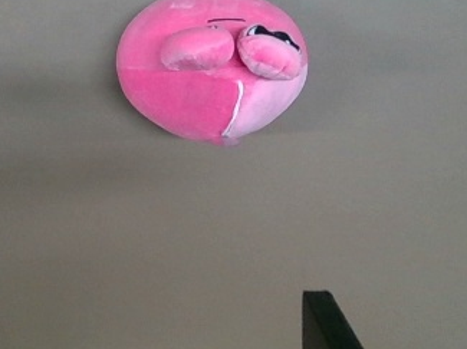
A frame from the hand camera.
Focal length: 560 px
Question: Which way, and how far, should the hand shift sideways to be centered on the plush blob? Measure in cm. Tell me briefly.
Answer: 4 cm to the right, roughly.

Question: How far ahead along the tool axis is the plush blob from the TCP? Measure in cm. Tell me briefly.
Answer: Something like 28 cm.

Question: Along the gripper frame's vertical axis, how far is the plush blob from where the gripper points? Measure in cm. Tell me briefly.
Answer: Approximately 6 cm up.

